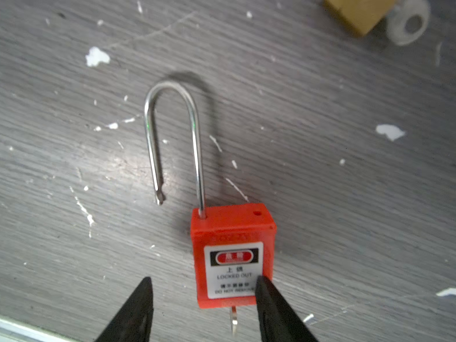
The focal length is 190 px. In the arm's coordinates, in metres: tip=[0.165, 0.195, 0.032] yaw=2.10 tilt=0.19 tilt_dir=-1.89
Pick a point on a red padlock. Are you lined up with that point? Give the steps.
Red padlock: pixel (233, 255)
Spot straight below the gripper: (204, 285)
Offset right in the image ≈ 0.013 m
Offset up in the image ≈ 0.017 m
Image right, in the arm's axes = (cos(yaw), sin(yaw)) = (cos(2.10), sin(2.10)) = (-0.505, 0.863)
Image up, in the arm's axes = (-sin(yaw), cos(yaw)) = (-0.863, -0.505)
Move = offset right × image right + offset up × image up = 0.013 × (-0.505, 0.863) + 0.017 × (-0.863, -0.505) = (-0.021, 0.003) m
Target = tip + move = (0.165, 0.195) + (-0.021, 0.003) = (0.144, 0.198) m
Length of the move = √((-0.021)² + 0.003²) = 0.021 m
Lined up (within 0.02 m)? 0.021 ≥ 0.02, so no
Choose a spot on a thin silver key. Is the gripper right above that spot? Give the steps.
Thin silver key: pixel (233, 320)
Spot straight below the gripper: (204, 285)
Offset right in the image ≈ 0.017 m
Offset up in the image ≈ -0.039 m
Image right, in the arm's axes = (cos(yaw), sin(yaw)) = (cos(2.10), sin(2.10)) = (-0.505, 0.863)
Image up, in the arm's axes = (-sin(yaw), cos(yaw)) = (-0.863, -0.505)
Move = offset right × image right + offset up × image up = 0.017 × (-0.505, 0.863) + (-0.039) × (-0.863, -0.505) = (0.025, 0.034) m
Target = tip + move = (0.165, 0.195) + (0.025, 0.034) = (0.190, 0.229) m
Length of the move = √(0.025² + 0.034²) = 0.042 m
Lined up (within 0.02 m)? 0.042 ≥ 0.02, so no
